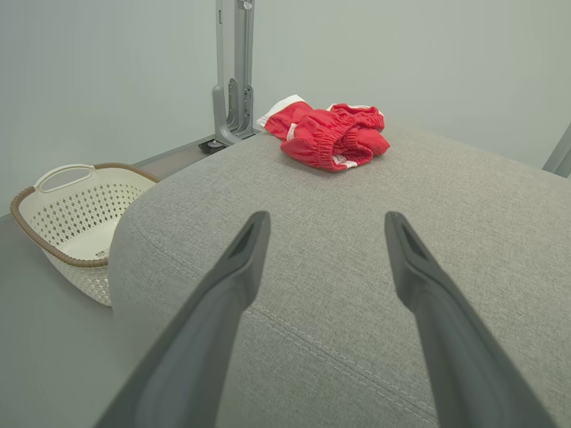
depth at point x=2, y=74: 0.54m
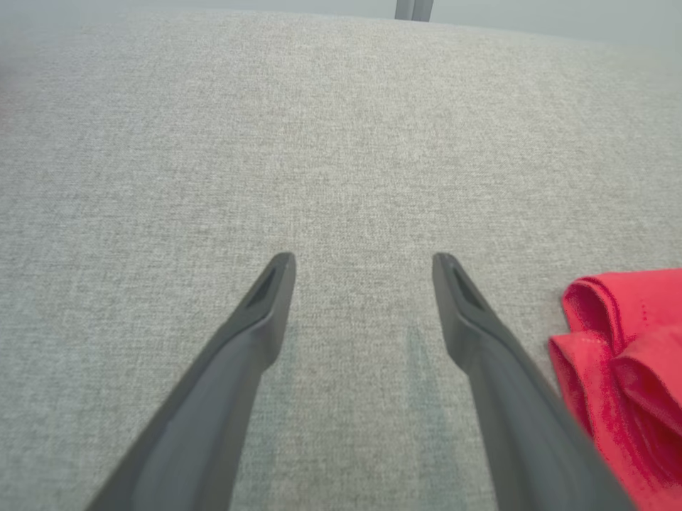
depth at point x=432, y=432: 0.12m
